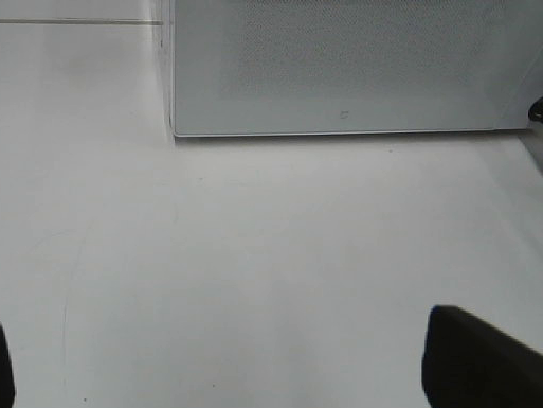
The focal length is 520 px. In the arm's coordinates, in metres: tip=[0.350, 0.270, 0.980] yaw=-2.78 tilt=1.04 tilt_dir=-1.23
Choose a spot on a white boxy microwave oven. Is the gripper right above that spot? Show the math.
White boxy microwave oven: pixel (255, 68)
Going straight down, the gripper lands: below the picture
Offset right in the picture ≈ 0.042 m
Offset up in the picture ≈ 0.359 m
Picture right, in the arm's axes = (cos(yaw), sin(yaw)) = (cos(-2.78), sin(-2.78)) = (-0.935, -0.354)
Picture up, in the arm's axes = (-sin(yaw), cos(yaw)) = (0.354, -0.935)
Move = offset right × picture right + offset up × picture up = 0.042 × (-0.935, -0.354) + 0.359 × (0.354, -0.935) = (0.088, -0.351) m
Goal = tip + move = (0.350, 0.270) + (0.088, -0.351) = (0.438, -0.081) m
Distance to move = √(0.088² + (-0.351)²) = 0.362 m
Lined up (within 0.02 m)? 0.362 ≥ 0.02, so no
